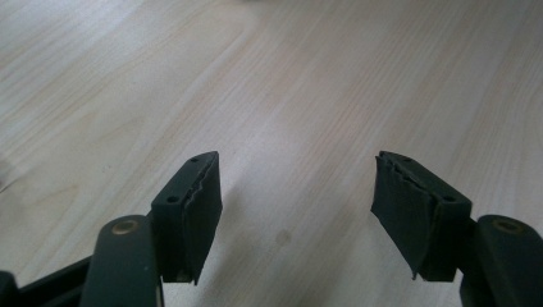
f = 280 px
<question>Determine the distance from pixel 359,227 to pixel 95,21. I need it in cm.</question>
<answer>17.5</answer>
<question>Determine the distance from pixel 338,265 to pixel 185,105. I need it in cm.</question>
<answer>9.9</answer>
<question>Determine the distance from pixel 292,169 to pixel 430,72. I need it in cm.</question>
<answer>8.9</answer>
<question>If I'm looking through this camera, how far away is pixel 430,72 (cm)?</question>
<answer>14.1</answer>
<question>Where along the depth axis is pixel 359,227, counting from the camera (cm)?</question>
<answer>11.4</answer>
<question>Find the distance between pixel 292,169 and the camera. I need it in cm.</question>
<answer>12.3</answer>
